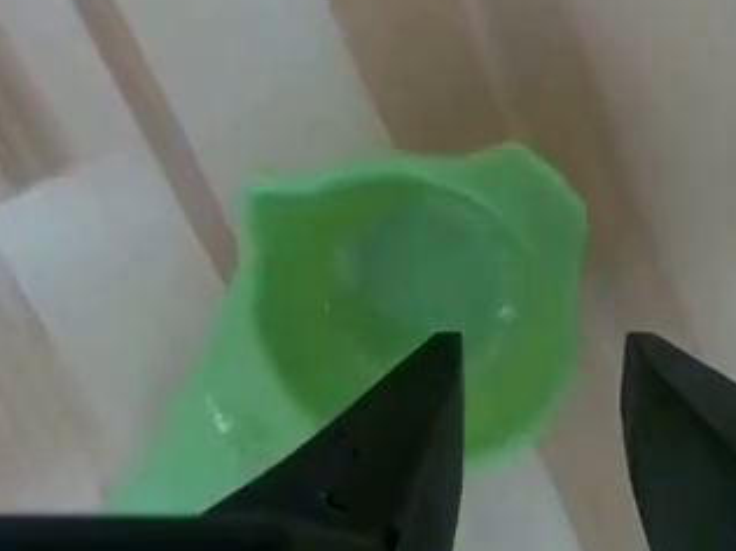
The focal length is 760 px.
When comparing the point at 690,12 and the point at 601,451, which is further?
the point at 601,451

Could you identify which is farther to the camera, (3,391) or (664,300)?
(3,391)

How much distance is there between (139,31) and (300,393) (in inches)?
2.72

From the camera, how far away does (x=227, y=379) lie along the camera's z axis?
153 millimetres

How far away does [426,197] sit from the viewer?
129 millimetres

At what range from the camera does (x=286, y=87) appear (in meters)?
0.13

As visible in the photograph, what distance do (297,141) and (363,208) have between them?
0.02 m

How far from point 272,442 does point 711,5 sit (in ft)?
0.36

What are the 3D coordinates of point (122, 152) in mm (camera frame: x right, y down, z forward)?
(-44, -23, 145)

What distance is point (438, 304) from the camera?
0.445 ft

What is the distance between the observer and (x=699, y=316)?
12.3 centimetres

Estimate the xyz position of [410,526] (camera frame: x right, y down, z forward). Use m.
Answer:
(0.004, 0.022, 0.067)

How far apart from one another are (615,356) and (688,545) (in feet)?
0.18

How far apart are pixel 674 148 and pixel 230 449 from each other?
103 millimetres

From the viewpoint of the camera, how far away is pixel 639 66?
112mm

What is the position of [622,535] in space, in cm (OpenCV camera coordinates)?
(5.0, 5.1, 14.4)

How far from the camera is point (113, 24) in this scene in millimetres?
136

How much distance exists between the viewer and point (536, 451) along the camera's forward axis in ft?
0.47

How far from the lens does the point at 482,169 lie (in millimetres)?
124

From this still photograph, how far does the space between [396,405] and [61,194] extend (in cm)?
9.8

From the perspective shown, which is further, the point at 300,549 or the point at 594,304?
the point at 594,304

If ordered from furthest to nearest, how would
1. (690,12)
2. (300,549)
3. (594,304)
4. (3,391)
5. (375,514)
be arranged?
(3,391) → (594,304) → (690,12) → (375,514) → (300,549)

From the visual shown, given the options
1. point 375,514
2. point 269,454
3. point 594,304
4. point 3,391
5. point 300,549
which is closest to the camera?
point 300,549
